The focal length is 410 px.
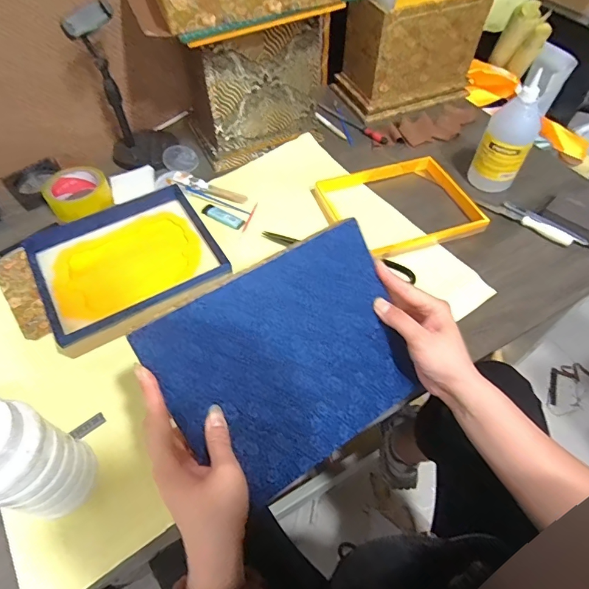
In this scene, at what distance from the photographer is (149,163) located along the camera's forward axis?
29.77 inches

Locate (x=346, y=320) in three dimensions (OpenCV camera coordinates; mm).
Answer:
(54, 27, 425)

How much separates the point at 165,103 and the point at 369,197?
0.45m

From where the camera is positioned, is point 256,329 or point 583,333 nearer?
point 256,329

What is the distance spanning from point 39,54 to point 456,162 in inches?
29.55

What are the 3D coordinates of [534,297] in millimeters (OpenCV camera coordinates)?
(370, 5, 626)

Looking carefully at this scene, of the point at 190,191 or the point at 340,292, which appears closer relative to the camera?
the point at 340,292

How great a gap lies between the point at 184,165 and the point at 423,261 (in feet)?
1.52

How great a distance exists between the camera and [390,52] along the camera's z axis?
2.492 feet

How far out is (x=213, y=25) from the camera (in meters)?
0.55

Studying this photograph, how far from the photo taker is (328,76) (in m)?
0.93

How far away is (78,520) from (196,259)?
359 mm

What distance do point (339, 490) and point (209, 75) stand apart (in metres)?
1.01

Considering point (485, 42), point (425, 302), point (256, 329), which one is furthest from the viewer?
point (485, 42)

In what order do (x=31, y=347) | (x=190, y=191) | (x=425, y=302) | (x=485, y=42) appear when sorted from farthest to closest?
(x=485, y=42), (x=190, y=191), (x=31, y=347), (x=425, y=302)

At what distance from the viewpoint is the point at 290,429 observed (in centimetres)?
40.2

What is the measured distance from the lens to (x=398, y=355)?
45.0 centimetres

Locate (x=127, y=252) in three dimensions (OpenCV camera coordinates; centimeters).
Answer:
(-25.8, -6.4, 62.8)

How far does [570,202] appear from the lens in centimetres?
65.9

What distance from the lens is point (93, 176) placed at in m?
0.70

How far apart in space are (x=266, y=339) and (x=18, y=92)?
2.189 ft

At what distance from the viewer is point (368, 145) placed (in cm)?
80.2
